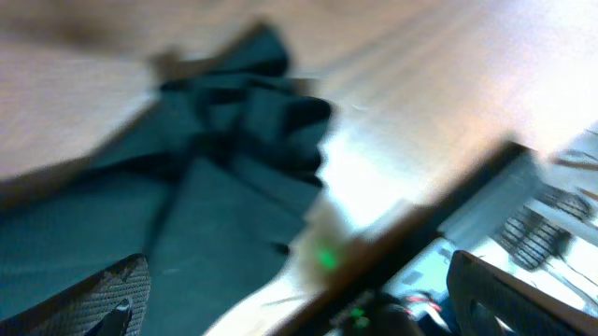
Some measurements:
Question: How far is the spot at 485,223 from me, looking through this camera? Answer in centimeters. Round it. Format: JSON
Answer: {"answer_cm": 27}

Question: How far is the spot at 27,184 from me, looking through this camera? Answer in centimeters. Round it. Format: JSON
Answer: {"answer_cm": 16}

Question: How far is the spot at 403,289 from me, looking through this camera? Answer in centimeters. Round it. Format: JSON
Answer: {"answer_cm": 25}

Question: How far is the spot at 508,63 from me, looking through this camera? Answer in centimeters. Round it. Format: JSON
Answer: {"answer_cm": 23}

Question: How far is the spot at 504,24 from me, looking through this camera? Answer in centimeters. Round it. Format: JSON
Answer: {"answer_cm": 21}

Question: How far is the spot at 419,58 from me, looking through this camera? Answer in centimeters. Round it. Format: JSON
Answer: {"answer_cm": 20}

